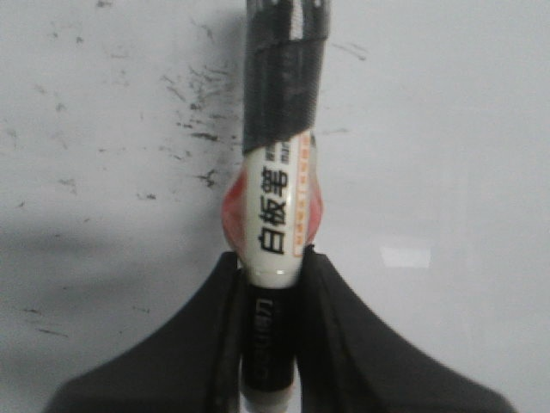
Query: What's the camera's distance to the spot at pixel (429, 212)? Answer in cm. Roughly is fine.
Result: It's roughly 16 centimetres from the lens.
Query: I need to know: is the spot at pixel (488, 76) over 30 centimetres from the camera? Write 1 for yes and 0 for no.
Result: 0
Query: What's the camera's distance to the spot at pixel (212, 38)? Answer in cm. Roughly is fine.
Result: 13 centimetres.
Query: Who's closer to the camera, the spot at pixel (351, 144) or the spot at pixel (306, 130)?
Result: Looks like the spot at pixel (306, 130).
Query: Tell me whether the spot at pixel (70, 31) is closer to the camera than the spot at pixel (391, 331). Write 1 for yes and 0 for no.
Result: 0
